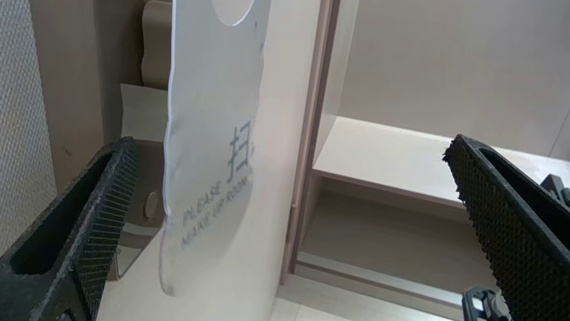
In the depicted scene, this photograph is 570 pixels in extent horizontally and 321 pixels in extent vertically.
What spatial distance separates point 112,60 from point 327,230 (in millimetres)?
1388

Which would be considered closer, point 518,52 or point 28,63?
point 28,63

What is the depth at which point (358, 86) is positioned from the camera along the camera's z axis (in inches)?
59.68

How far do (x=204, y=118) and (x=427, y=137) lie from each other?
4.843 feet

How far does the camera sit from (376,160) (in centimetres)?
133.6

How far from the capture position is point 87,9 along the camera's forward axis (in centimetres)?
12.1

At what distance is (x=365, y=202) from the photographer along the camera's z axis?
64.69 inches

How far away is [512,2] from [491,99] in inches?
11.95

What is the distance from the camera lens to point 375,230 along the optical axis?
1514mm

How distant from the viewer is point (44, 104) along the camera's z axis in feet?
0.439

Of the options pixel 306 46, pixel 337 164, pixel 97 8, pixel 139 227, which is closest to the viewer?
pixel 97 8

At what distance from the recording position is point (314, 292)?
1.288m

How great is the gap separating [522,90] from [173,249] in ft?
4.890

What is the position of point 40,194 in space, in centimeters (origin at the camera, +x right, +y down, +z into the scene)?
(-8.7, 1.2, 14.2)

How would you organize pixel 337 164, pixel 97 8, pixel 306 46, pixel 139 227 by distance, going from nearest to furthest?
pixel 97 8 < pixel 139 227 < pixel 306 46 < pixel 337 164

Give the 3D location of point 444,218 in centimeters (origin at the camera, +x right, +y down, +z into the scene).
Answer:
(61.0, 22.2, 162.3)

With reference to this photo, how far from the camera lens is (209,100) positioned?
0.146 m

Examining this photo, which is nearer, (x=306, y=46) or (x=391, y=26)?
(x=306, y=46)

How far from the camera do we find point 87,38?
0.409ft

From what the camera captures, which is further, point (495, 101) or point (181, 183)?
point (495, 101)

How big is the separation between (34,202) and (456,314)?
4.510ft

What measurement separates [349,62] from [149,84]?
1.390 m

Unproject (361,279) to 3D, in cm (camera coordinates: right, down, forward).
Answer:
(23.8, 37.6, 131.3)
